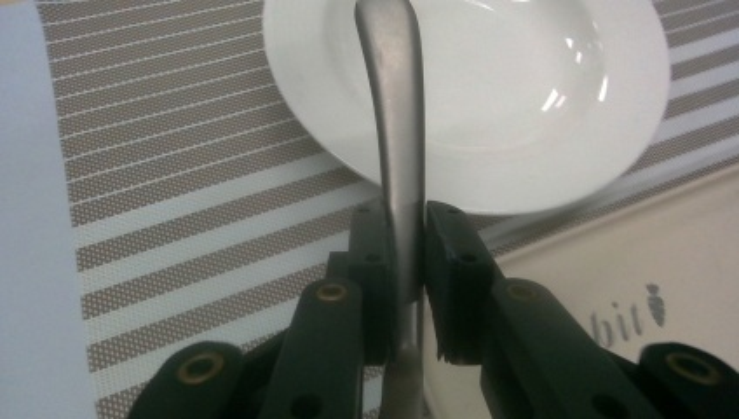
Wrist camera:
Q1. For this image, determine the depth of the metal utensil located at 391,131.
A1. roughly 9.5 cm

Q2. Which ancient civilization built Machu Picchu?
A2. The Inca

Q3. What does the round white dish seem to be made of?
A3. Glazed ceramic

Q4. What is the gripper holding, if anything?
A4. A piece of silver cutlery

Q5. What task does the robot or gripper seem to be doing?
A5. Setting or clearing a table

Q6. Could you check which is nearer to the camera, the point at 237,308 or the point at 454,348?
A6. the point at 454,348

